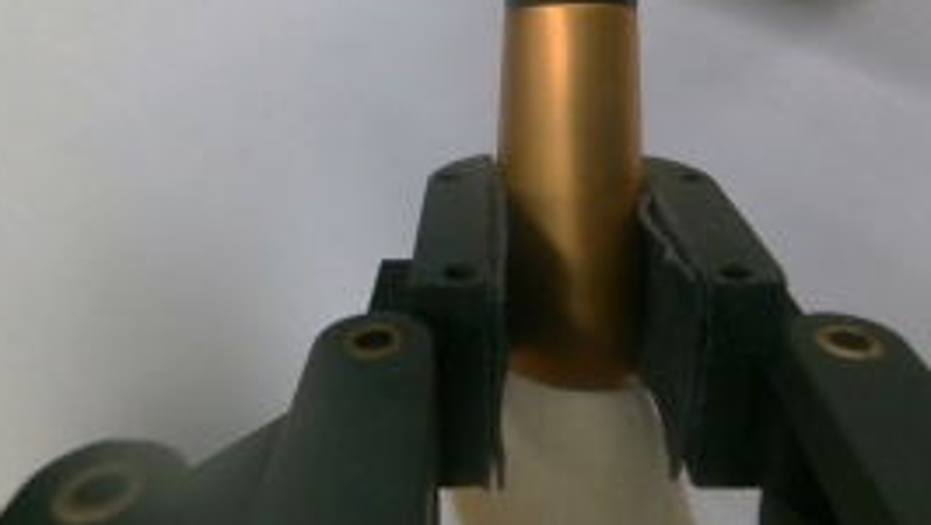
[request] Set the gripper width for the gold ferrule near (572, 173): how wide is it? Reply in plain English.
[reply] Roughly 1.4 cm.
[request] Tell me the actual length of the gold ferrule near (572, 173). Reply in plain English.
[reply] Around 3.9 cm long.
